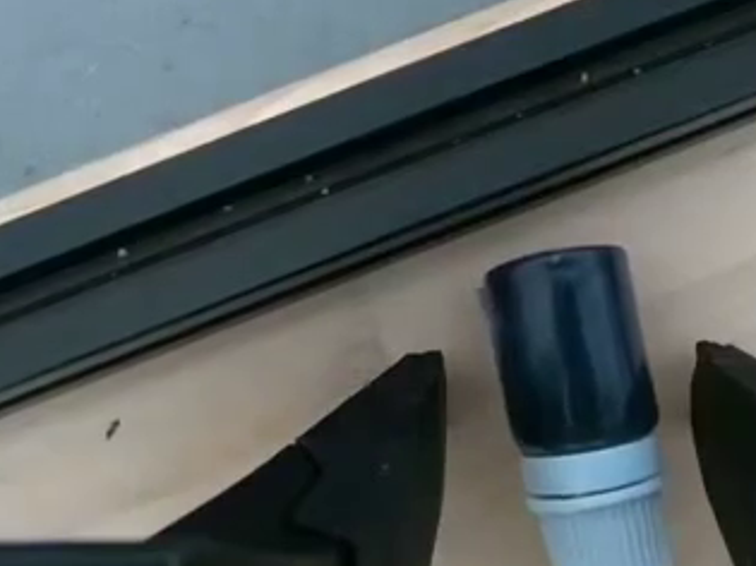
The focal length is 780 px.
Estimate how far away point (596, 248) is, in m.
0.093
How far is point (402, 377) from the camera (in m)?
0.093
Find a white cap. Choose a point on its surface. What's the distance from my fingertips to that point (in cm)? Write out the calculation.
Where the fingertips would meet: pixel (563, 367), depth ~ 11.0 cm
White cap: pixel (594, 490), depth ~ 8.6 cm
Ahead = object depth - fingertip depth = 8.6 - 11.0 = -2.4 cm
Right of the fingertips ~ 0.1 cm
Down from the fingertips ~ 1.0 cm
Distance = sqrt(ahead**2 + right**2 + down**2) = sqrt((-2.4)**2 + 0.1**2 + 1.0**2) = 2.6 cm
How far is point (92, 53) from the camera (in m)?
0.802
